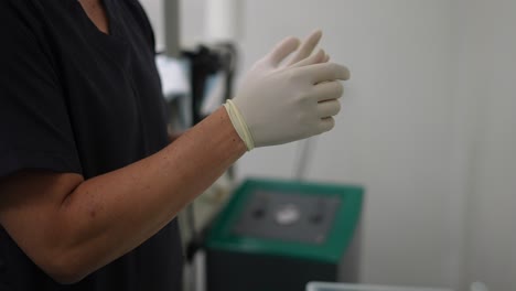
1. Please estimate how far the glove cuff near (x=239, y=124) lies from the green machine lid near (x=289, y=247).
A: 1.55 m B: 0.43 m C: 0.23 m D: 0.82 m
D: 0.82 m
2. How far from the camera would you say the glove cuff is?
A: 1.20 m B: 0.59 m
A: 1.20 m
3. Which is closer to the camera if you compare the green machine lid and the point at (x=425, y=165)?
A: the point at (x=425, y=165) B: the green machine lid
B: the green machine lid
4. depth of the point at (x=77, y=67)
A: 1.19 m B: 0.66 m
A: 1.19 m
